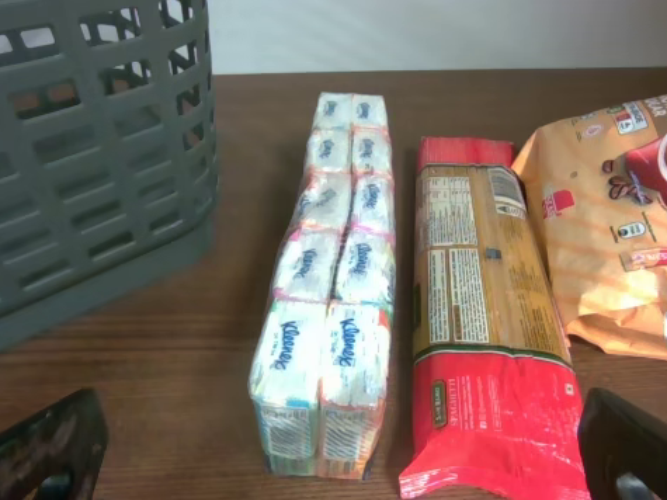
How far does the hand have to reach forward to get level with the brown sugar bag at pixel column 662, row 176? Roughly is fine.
Something like 20 centimetres.

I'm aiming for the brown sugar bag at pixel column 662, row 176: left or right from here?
Hmm, right.

